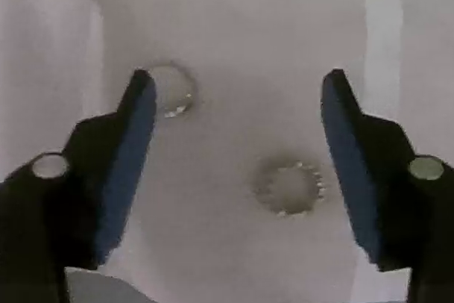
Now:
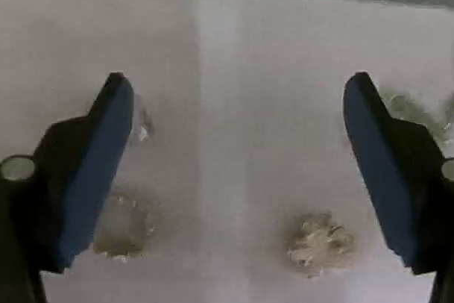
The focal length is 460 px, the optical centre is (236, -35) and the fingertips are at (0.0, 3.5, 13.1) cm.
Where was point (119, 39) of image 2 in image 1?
[295, 26]
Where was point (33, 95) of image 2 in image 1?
[221, 76]
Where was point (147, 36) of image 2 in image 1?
[320, 24]
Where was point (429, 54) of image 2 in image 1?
out of view
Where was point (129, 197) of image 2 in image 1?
[306, 164]
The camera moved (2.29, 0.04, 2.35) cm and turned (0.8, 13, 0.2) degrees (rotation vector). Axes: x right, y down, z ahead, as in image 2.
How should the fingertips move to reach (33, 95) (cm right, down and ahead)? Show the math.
In image 1: (221, 76)
Lens distortion: too large to triangulate
Estimated depth ≈ 12.8 cm
Right of the camera ≈ -6.3 cm
Down from the camera ≈ 4.0 cm
From the fingertips = (right, down, depth) - fingertips = (-6.3, 4.0, 12.8) - (0.0, 3.5, 13.1) = (-6.3, 0.5, -0.3) cm
Would closing now pinch that exact spot? no
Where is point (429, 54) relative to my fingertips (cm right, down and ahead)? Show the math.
In image 1: out of view, so can't triangulate
Estimated depth ≈ 17.8 cm
Right of the camera ≈ 8.1 cm
Down from the camera ≈ 3.7 cm
From the fingertips = (right, down, depth) - fingertips = (8.1, 3.7, 17.8) - (0.0, 3.5, 13.1) = (8.1, 0.2, 4.7) cm
Would closing now pinch that exact spot? no
